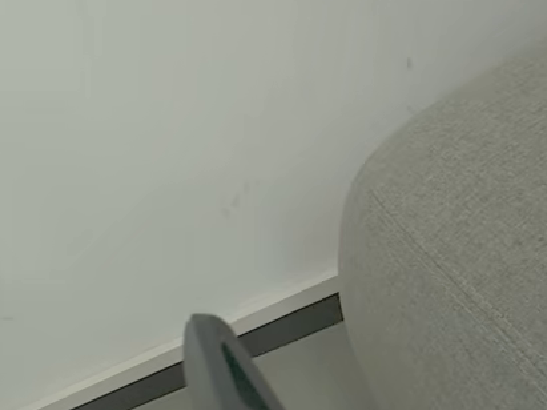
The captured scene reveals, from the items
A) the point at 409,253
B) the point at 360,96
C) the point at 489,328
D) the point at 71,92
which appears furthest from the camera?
the point at 360,96

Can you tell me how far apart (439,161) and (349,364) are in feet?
1.343

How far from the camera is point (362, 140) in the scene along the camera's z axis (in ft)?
2.347

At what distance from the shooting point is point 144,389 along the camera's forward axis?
785mm

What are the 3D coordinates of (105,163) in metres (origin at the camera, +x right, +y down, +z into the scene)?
(-0.165, -0.046, 0.648)

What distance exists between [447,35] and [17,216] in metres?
0.445

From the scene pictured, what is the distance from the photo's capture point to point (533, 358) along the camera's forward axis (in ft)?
0.957

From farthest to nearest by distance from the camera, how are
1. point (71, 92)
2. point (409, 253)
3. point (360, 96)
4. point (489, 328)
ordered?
1. point (360, 96)
2. point (71, 92)
3. point (409, 253)
4. point (489, 328)

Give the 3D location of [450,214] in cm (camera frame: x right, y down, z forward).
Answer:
(8.4, 0.6, 36.5)

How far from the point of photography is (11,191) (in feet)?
2.070

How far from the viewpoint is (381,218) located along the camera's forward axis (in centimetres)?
40.8

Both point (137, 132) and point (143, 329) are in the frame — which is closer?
point (137, 132)

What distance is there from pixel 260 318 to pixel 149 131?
0.262m

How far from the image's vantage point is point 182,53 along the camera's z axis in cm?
62.6

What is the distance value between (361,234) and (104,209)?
1.079ft

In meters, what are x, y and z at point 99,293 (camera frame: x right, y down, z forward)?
(-0.191, 0.097, 0.715)

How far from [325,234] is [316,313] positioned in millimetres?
102

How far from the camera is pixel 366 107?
2.307 feet

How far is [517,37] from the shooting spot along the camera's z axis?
709 millimetres

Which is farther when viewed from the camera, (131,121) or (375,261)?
(131,121)

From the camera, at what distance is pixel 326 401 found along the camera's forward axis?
0.724 meters

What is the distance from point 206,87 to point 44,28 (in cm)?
16.2

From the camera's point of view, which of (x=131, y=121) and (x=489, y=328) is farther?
(x=131, y=121)
